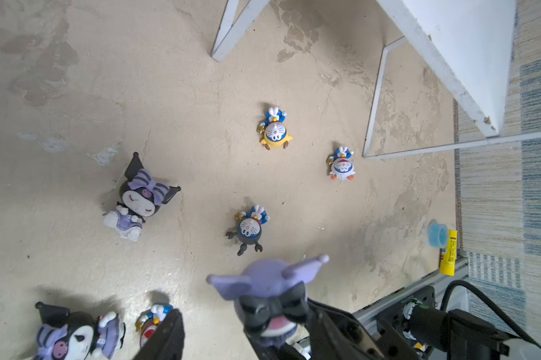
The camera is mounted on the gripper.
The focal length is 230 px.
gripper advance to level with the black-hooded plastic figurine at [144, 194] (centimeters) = 11
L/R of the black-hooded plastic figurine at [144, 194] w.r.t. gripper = left
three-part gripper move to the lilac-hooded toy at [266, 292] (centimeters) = right by 1, then up by 1, then forward by 1
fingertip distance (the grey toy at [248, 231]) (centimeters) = 16
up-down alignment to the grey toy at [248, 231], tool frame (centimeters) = down by 6
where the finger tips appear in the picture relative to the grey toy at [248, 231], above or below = below
